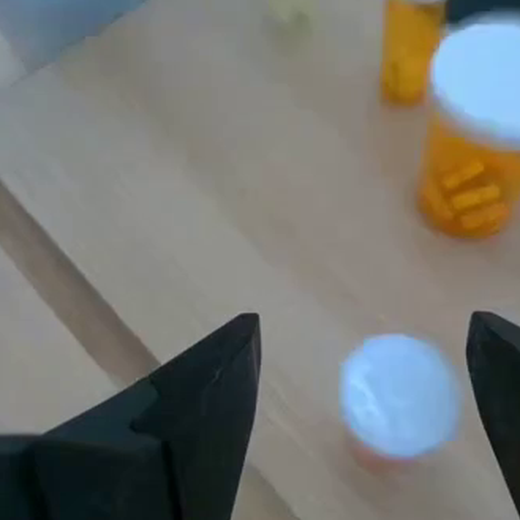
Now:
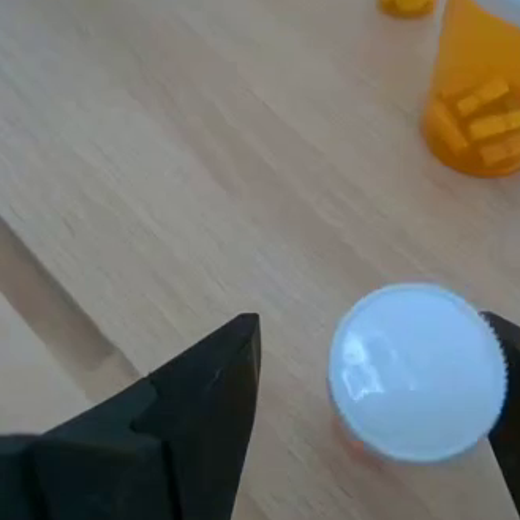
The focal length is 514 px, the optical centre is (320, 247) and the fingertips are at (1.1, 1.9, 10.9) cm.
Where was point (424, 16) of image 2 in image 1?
[417, 104]
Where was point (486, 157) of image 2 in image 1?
[465, 223]
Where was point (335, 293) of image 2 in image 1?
[341, 333]
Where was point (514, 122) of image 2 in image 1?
[488, 195]
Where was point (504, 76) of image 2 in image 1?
[480, 158]
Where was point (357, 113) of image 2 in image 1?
[363, 184]
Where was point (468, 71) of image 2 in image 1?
[449, 156]
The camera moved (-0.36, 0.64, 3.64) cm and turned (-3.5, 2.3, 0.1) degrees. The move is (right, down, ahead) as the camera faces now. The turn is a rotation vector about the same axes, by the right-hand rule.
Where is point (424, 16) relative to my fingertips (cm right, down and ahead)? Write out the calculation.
Same point in image 1: (417, 104)
Lens distortion: small
With the camera's turn undone = (417, 104) rotated by (3.5, -2.3, -0.1) degrees = (397, 70)
Parallax in y = 70 - 16 = 54 px
Pixels from centre = 70 - 247 = -177 px
Depth = (focal length × move down - pixels from centre × move ahead) / parallax = (514 × 0.64 - (-177) × 3.64) / 54 = (328.96 - (-644.28)) / 54 = 973.24 / 54 = 18.0 cm
Right of the camera = (x - centre x) × depth / focal length = (424 - 320) × 18.0 / 514 = 3.6 cm
Down from the camera = (y - centre y) × depth / focal length = (16 - 247) × 18.0 / 514 = -8.1 cm
From the fingertips = (right, down, depth) - fingertips = (3.6, -8.1, 18.0) - (1.1, 1.9, 10.9) = (2.5, -10.0, 7.1) cm
Between the fingers? no
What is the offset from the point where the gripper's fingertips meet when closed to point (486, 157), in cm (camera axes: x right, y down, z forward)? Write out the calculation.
Same point in image 1: (465, 223)
Lens distortion: small
With the camera's turn undone = (465, 223) rotated by (3.5, -2.3, -0.1) degrees = (444, 192)
Parallax in x = 444 - 486 = -42 px
Pixels from centre = 444 - 320 = 124 px
Depth = (focal length × move right - pixels from centre × move ahead) / parallax = (514 × (-0.36) - 124 × 3.64) / (-42) = (-185.04 - 451.36) / (-42) = -636.4 / (-42) = 15.2 cm
Right of the camera = (x - centre x) × depth / focal length = (486 - 320) × 15.2 / 514 = 4.9 cm
Down from the camera = (y - centre y) × depth / focal length = (157 - 247) × 15.2 / 514 = -2.7 cm
From the fingertips = (right, down, depth) - fingertips = (4.9, -2.7, 15.2) - (1.1, 1.9, 10.9) = (3.8, -4.6, 4.3) cm
Between the fingers? no
